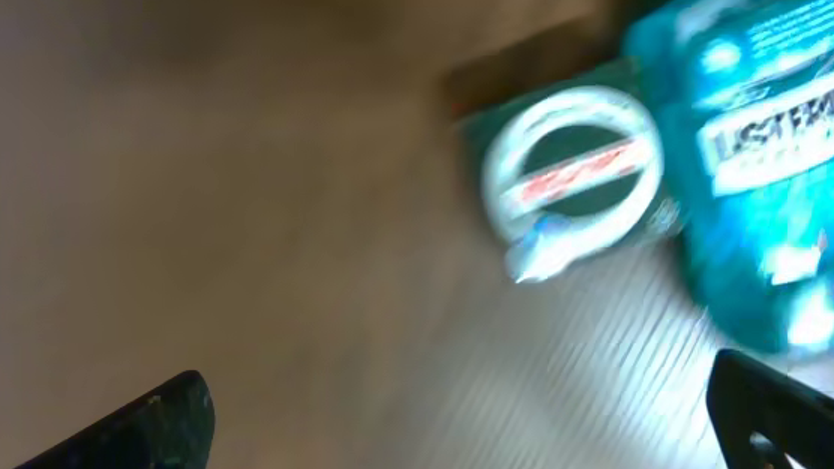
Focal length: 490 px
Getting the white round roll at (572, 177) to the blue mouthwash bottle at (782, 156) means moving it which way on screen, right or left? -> right
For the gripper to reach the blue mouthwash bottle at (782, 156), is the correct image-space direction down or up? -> up
